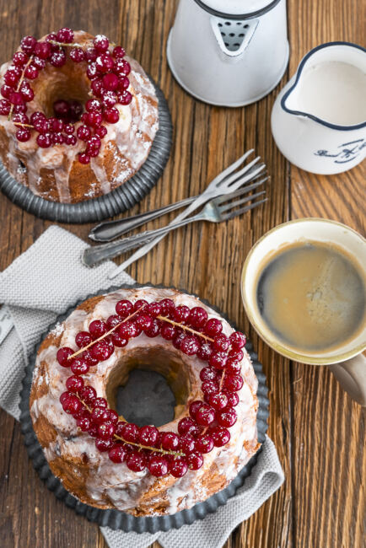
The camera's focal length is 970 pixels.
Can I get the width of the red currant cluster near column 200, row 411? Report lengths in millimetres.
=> ~118 millimeters.
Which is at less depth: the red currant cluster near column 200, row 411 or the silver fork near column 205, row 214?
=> The red currant cluster.
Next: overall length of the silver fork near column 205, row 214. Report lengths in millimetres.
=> ~148 millimeters.
